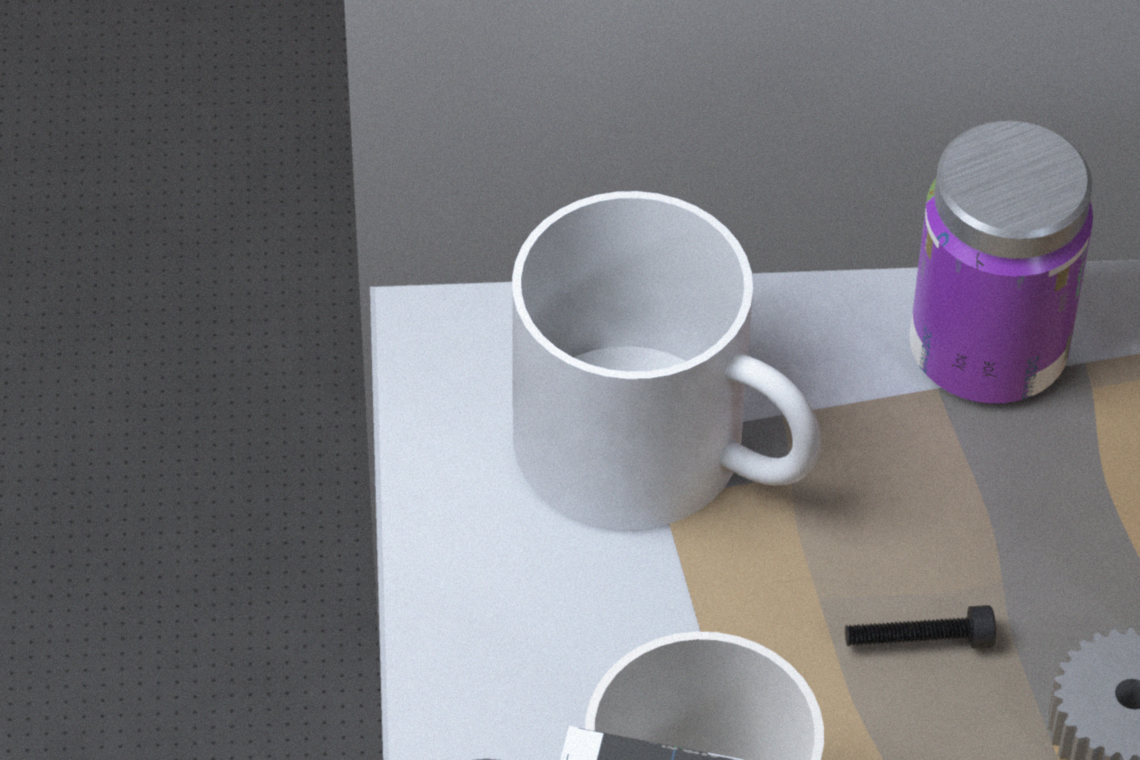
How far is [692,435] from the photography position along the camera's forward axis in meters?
1.378

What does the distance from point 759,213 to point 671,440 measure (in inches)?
21.40

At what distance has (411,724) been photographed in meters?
1.363

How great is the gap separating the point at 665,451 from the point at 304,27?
113.2 cm

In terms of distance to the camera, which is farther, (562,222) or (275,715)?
(275,715)

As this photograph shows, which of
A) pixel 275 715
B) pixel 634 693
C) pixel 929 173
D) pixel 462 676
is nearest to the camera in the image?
pixel 634 693

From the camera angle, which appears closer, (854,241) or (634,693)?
(634,693)

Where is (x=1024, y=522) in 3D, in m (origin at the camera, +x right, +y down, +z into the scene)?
(0.166, 0.052, 1.417)

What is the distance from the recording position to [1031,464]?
4.703 feet

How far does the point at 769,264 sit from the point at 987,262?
55.6 cm

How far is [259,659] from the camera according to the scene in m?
2.172

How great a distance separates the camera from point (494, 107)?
1.833 meters

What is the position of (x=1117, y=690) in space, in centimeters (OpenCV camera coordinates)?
(19.1, 10.8, 135.2)

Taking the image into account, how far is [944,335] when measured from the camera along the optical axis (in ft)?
4.672

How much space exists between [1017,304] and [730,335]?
11.4 centimetres

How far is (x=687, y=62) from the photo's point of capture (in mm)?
1815

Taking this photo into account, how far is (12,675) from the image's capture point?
2164 millimetres
